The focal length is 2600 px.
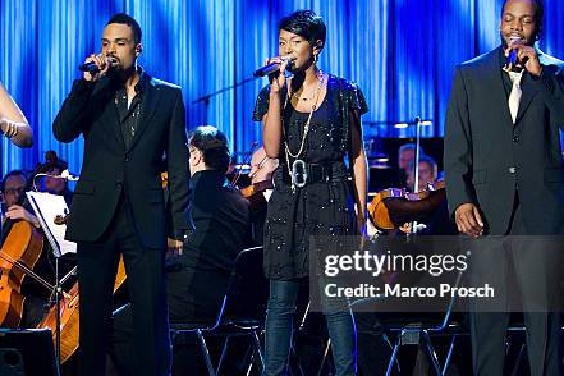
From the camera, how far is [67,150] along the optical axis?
25032mm

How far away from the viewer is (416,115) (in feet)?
82.2

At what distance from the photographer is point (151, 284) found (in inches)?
379

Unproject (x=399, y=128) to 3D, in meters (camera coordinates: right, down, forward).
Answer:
(1.13, -0.57, 24.99)

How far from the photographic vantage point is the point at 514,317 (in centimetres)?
1267

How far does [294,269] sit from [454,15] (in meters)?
15.4

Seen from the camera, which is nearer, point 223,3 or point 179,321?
point 179,321

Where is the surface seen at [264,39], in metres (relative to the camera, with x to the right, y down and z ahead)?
(-0.17, -1.45, 25.33)

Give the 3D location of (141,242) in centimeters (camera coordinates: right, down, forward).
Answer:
(-52, 20, 958)

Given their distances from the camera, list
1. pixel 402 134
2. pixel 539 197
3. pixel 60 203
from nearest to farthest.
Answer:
pixel 539 197 → pixel 60 203 → pixel 402 134

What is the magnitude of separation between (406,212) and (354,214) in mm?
2253

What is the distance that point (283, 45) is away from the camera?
34.2ft

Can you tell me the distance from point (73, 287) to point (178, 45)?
12059 millimetres

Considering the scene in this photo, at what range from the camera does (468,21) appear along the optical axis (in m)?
25.3

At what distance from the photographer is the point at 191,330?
11.8 metres

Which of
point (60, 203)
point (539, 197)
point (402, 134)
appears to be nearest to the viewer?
point (539, 197)

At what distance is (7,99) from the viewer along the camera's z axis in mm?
10038

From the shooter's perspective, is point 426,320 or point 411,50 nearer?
point 426,320

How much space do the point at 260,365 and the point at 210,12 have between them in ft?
42.3

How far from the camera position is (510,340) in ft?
43.5

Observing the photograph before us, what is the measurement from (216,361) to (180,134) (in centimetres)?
411

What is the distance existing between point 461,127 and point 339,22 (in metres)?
15.3

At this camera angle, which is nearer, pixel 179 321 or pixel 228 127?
pixel 179 321
